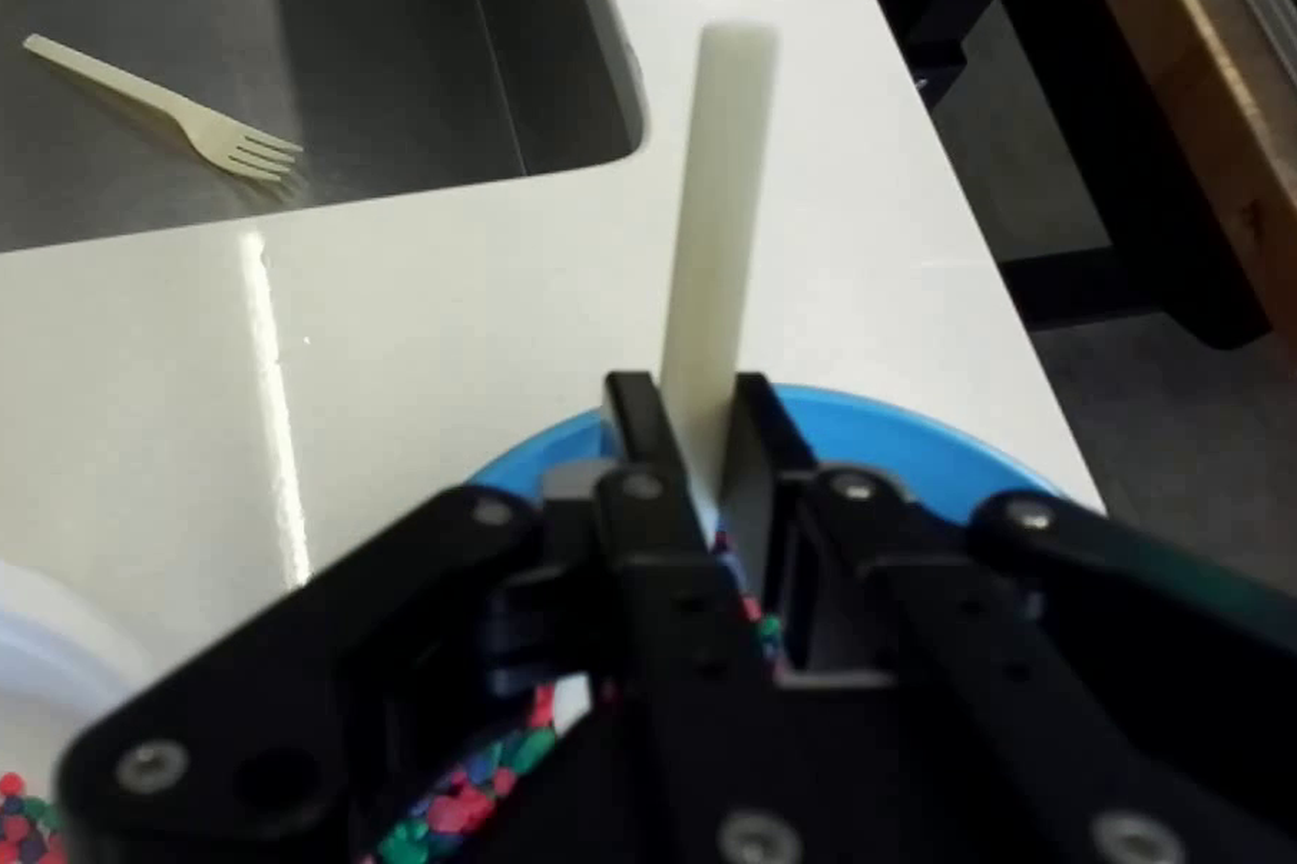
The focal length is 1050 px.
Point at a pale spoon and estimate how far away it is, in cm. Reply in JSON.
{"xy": [723, 176], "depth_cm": 14.9}
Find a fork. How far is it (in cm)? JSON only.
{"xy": [184, 121], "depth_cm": 48.3}
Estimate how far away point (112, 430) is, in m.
0.26
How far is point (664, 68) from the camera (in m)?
0.32
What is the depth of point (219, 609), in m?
0.24
